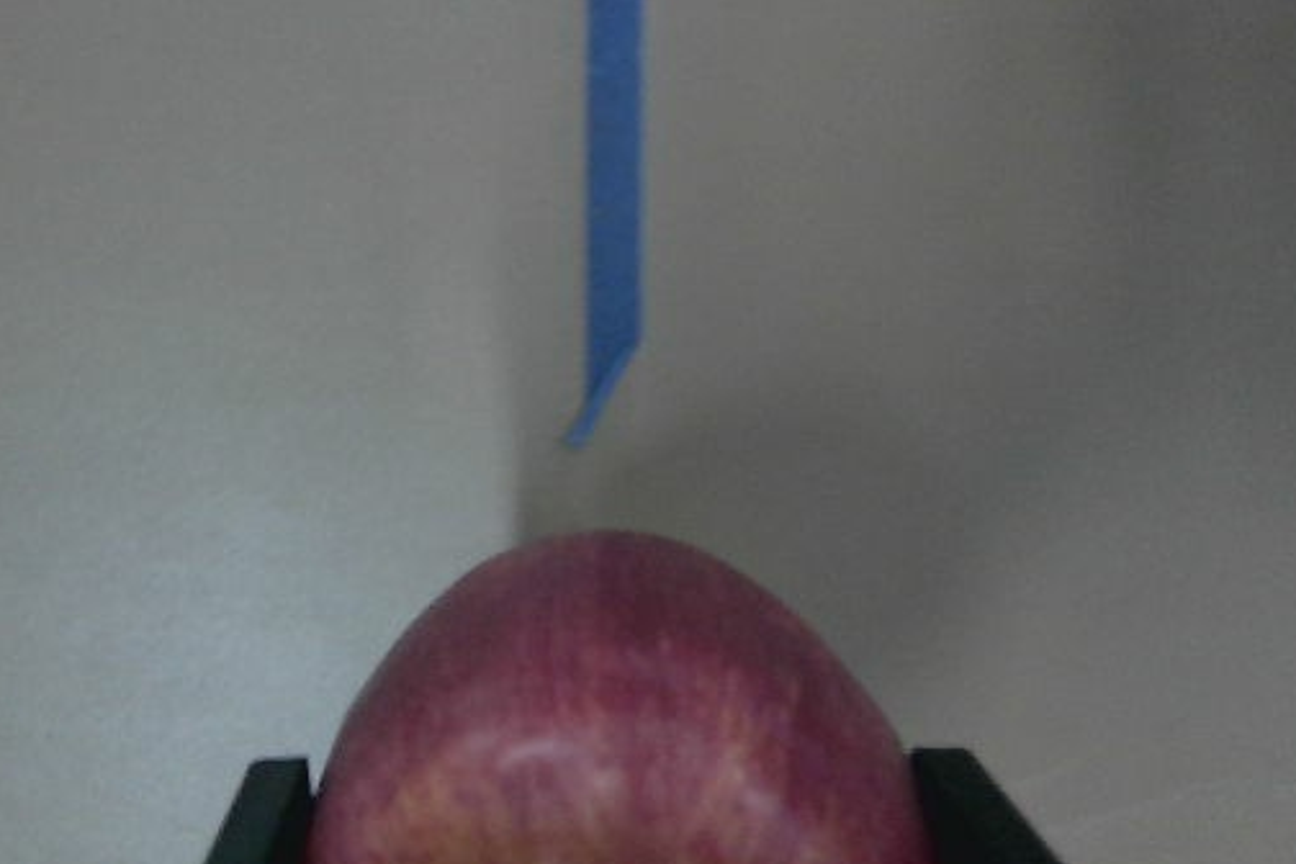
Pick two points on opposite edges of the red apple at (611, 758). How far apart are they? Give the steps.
Physical size ≈ 6.9 cm
Endpoints: (330, 758), (903, 758)
Size in the image = 903 − 330 = 573 px
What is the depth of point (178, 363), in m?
0.232
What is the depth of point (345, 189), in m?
0.229
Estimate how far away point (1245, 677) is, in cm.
22.1
